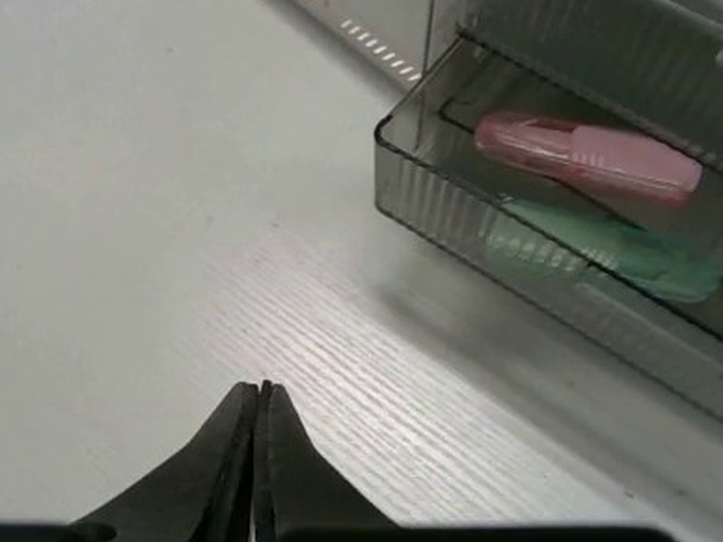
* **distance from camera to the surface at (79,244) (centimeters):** 36
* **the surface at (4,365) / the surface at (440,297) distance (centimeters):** 21
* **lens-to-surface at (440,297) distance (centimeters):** 35
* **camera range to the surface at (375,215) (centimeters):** 37
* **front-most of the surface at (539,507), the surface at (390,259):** surface at (539,507)
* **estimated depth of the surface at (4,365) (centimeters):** 34
